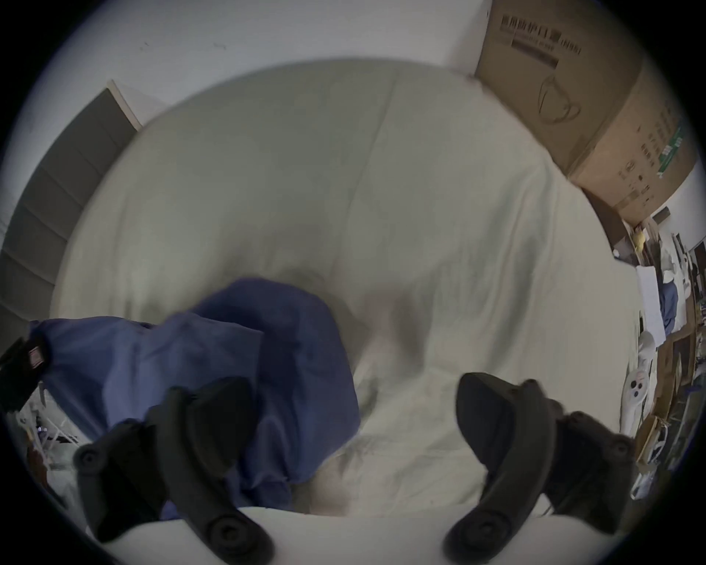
Is the point at (303, 194) more remote from the camera than the point at (446, 336)? Answer yes or no.
yes

I'm trying to figure out if the point at (423, 290) or the point at (498, 200) is closer to the camera. Which?
the point at (423, 290)

the point at (444, 127) vs the point at (305, 265), which is further away
the point at (444, 127)

